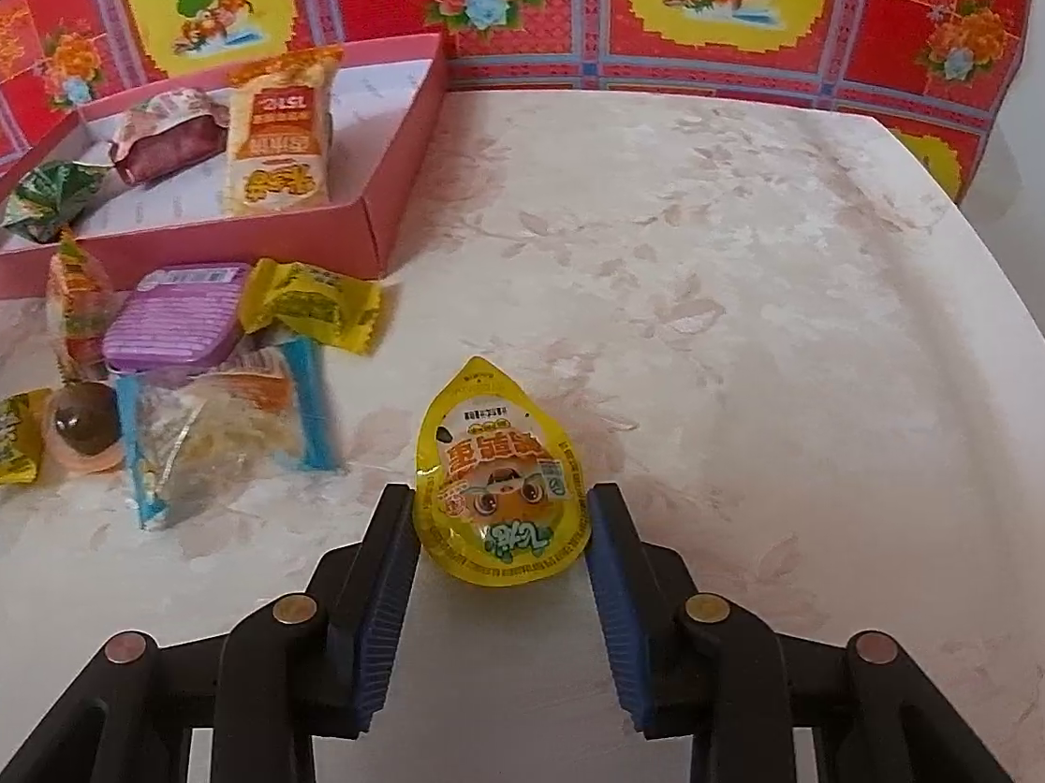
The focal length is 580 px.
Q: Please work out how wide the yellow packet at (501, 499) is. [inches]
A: 1.6
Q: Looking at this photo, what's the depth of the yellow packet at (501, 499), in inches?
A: 4.1
